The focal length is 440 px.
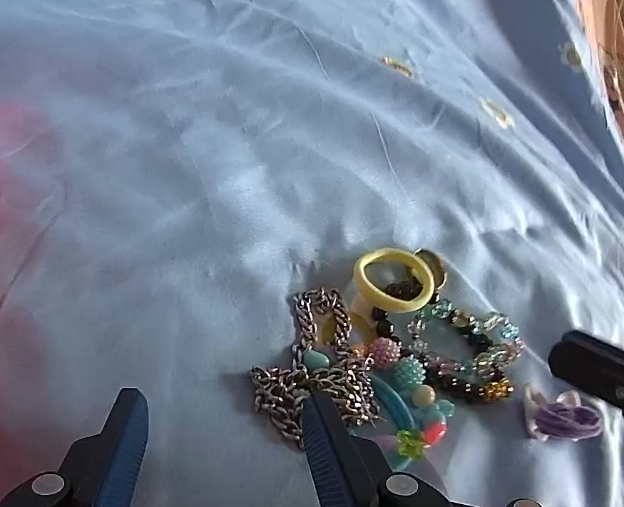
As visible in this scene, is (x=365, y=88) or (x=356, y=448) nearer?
(x=356, y=448)

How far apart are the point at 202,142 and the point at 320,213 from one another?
0.067 meters

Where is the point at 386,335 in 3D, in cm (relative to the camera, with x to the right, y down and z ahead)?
(3.3, 3.5, 18.6)

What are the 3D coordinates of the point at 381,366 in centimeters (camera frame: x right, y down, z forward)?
(2.9, 4.4, 17.1)

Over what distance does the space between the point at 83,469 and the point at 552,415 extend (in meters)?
0.200

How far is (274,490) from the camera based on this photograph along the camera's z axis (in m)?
0.126

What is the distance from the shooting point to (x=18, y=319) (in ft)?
0.406

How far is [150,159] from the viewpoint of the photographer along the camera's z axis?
0.188 meters

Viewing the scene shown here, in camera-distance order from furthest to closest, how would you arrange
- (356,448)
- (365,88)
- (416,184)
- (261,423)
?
(365,88) > (416,184) > (261,423) > (356,448)

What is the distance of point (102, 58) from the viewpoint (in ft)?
0.677

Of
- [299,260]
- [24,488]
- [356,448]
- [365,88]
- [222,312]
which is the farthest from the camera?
[365,88]

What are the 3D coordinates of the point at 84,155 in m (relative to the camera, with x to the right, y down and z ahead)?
(-0.101, -0.046, 0.176)

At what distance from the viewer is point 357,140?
0.817 ft

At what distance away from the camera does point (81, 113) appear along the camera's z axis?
18.9 cm

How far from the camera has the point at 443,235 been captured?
0.242 m

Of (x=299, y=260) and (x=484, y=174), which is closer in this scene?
(x=299, y=260)

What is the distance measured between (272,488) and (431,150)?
0.724ft

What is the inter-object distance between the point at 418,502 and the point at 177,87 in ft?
0.718

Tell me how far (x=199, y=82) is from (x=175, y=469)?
192 mm

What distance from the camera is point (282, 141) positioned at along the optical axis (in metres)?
0.227

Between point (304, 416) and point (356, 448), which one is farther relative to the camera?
point (304, 416)

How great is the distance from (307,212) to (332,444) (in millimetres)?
132

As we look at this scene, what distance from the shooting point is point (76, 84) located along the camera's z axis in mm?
196
